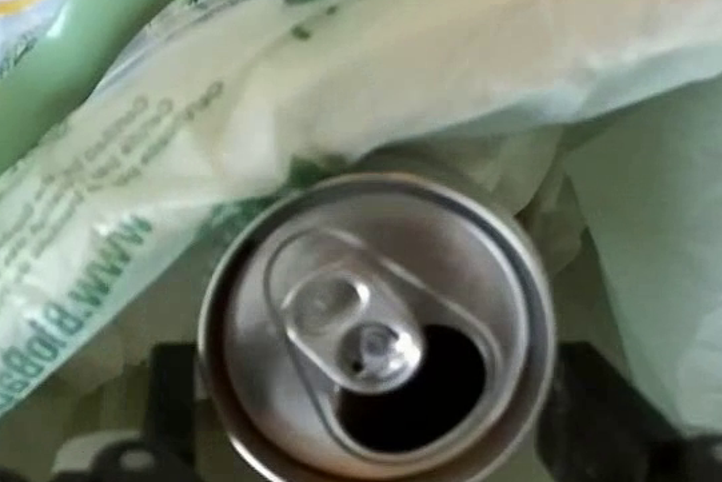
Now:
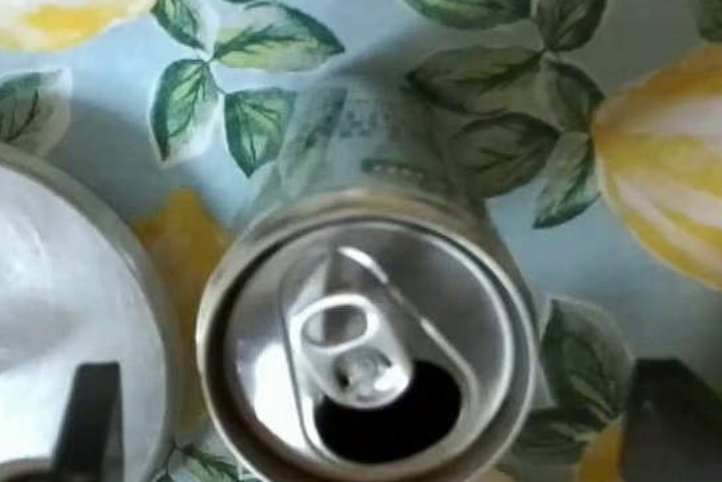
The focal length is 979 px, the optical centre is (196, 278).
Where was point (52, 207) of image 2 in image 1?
out of view
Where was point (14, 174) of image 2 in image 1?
out of view
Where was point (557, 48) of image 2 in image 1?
out of view
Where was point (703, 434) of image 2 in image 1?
on the gripper
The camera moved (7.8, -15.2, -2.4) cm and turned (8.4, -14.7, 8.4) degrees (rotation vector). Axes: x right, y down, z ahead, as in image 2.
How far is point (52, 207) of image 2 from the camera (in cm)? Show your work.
In image 1: out of view, so can't triangulate
Depth by eye ≈ 29.9 cm
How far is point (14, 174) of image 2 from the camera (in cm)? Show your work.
In image 1: out of view, so can't triangulate
Depth by eye ≈ 29.8 cm
